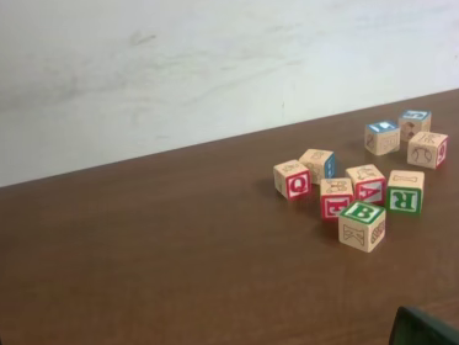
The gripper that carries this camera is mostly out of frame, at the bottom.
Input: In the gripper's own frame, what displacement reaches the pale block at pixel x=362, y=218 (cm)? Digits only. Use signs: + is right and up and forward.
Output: [+14.2, -10.2, +22.8]
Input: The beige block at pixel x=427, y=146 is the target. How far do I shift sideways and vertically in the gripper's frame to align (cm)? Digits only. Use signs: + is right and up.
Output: [+25.0, -7.6]
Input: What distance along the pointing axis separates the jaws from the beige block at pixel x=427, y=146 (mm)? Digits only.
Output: 339
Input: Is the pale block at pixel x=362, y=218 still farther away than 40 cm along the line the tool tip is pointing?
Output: No.
